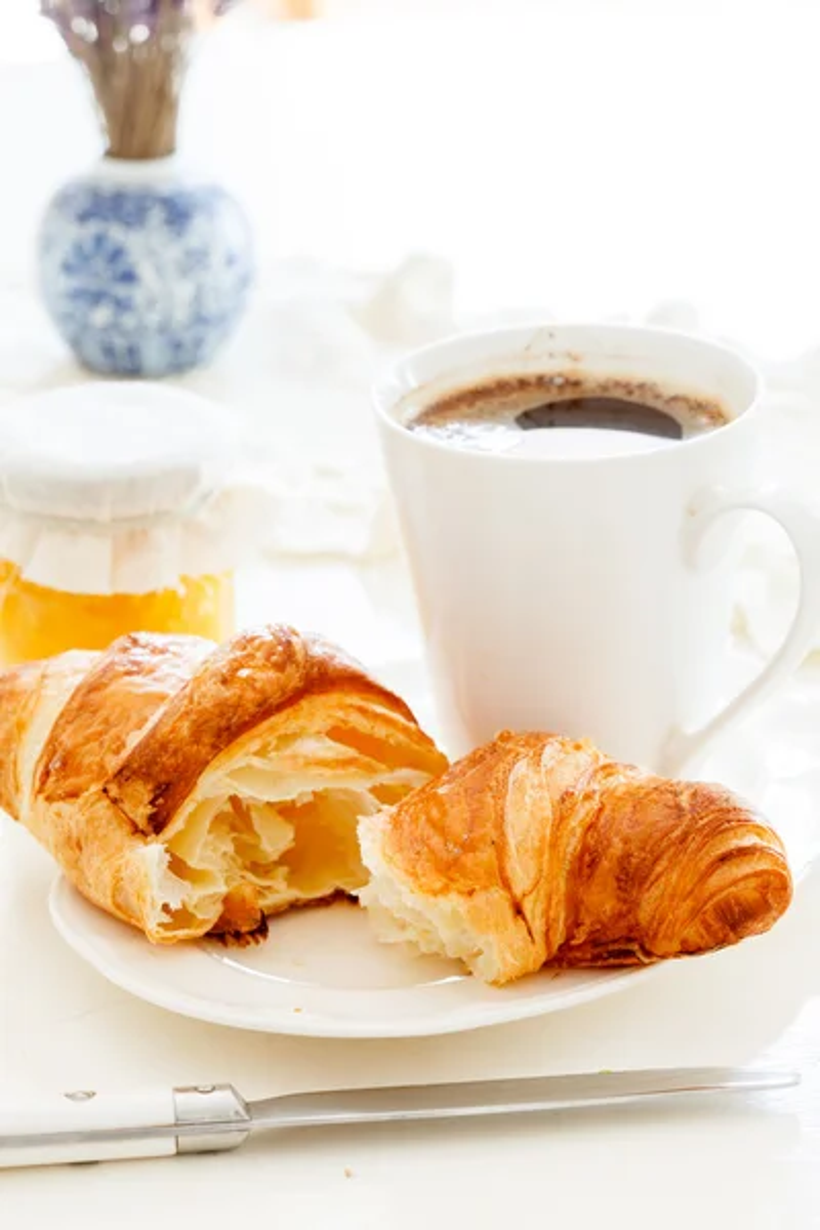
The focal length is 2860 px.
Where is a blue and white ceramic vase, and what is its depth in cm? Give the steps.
Pixel: (144, 267)
Edge pixels: (111, 158), (175, 372)
Span in the image = sqrt((175 - 111)^2 + (372 - 158)^2) = 223 px
Real span: about 7.9 cm
Depth = focal length * real span / span in the image = 2860 * 7.9 / 223 = 101.3 cm
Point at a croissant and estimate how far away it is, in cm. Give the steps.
Pixel: (568, 864)
Edge pixels: (363, 855), (786, 868)
Span in the image = sqrt((786 - 363)^2 + (868 - 855)^2) = 423 px
Real span: about 8.8 cm
Depth = focal length * real span / span in the image = 2860 * 8.8 / 423 = 59.5 cm
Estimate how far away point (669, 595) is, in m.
0.647
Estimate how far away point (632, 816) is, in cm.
59.6
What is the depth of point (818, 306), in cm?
111.3
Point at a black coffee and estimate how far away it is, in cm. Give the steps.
Pixel: (562, 408)
Edge pixels: (411, 413), (722, 408)
Span in the image = sqrt((722 - 411)^2 + (413 - 408)^2) = 311 px
Real span: about 7.4 cm
Depth = focal length * real span / span in the image = 2860 * 7.4 / 311 = 68.1 cm
